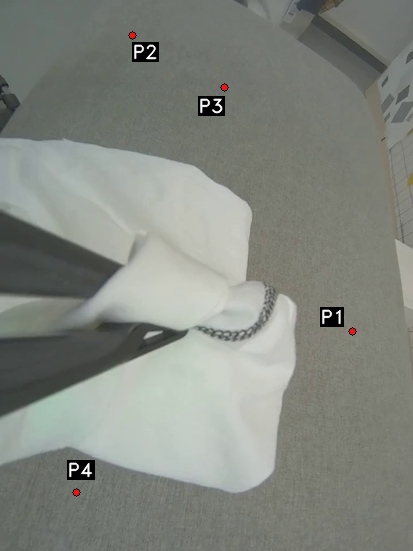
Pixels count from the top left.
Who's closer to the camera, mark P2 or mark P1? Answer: mark P1
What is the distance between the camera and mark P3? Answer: 35.7 cm
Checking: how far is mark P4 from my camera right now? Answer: 14.9 cm
